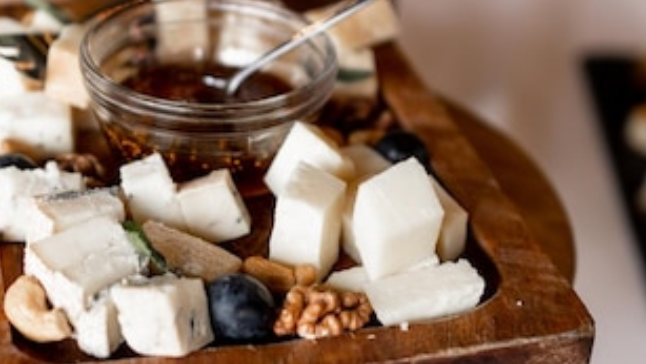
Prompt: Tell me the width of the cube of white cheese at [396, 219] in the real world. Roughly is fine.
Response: 26mm

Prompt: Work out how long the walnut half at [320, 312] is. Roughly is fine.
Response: 28mm

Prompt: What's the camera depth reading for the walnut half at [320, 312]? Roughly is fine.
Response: 569mm

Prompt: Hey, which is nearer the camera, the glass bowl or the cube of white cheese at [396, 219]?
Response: the cube of white cheese

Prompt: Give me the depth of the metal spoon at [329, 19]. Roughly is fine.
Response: 646mm

